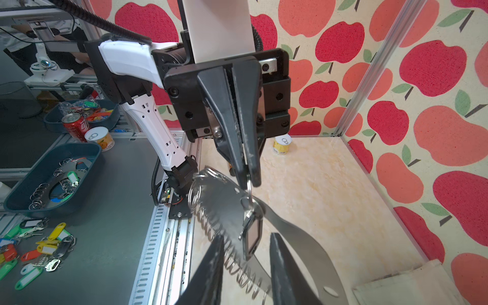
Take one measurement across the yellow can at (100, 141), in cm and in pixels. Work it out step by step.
Physical span ≈ 9.6 cm
Endpoints: (93, 128), (105, 150)
Span in the image = √((105 − 93)² + (150 − 128)²) = 25 px
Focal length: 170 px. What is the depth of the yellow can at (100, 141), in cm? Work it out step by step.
Distance = focal length × physical span ÷ span in the image = 170 × 9.6 ÷ 25 = 65.3 cm
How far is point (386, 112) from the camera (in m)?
0.689
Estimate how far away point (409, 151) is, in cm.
60.6
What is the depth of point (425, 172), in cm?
55.9
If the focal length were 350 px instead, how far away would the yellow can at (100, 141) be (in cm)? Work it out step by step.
Distance = focal length × physical span ÷ span in the image = 350 × 9.6 ÷ 25 = 134.4 cm
